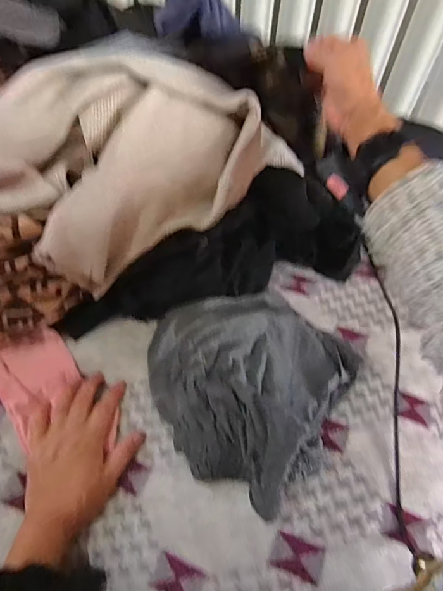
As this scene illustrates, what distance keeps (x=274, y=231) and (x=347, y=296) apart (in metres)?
0.143

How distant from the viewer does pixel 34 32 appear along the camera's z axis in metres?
0.497

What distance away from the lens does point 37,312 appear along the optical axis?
465 mm

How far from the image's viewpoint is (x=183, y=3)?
526 millimetres

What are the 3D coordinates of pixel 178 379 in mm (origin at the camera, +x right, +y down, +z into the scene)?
(-50, 98, 466)

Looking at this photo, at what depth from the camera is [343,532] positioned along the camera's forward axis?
0.402 meters

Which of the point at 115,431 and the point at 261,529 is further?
the point at 115,431

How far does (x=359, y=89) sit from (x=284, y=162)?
18.0 cm

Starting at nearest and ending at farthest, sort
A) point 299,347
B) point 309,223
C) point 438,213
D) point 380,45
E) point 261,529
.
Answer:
point 438,213 < point 261,529 < point 299,347 < point 309,223 < point 380,45

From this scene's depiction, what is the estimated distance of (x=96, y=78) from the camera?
18.50 inches

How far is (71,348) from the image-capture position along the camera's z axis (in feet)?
1.670

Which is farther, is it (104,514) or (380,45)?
(380,45)

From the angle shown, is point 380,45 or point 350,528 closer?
point 350,528

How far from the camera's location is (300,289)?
23.08 inches

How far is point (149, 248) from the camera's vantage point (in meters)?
0.496

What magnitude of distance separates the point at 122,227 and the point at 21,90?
0.642 ft

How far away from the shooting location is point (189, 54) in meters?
0.559

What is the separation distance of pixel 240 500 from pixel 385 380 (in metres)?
0.236

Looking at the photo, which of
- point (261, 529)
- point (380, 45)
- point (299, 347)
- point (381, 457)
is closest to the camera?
point (261, 529)

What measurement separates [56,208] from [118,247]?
0.079 m

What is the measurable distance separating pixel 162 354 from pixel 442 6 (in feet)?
2.547

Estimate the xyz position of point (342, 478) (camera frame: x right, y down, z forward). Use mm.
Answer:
(130, 197, 430)

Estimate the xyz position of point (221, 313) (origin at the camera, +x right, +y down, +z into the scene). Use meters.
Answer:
(0.000, 0.024, 0.525)
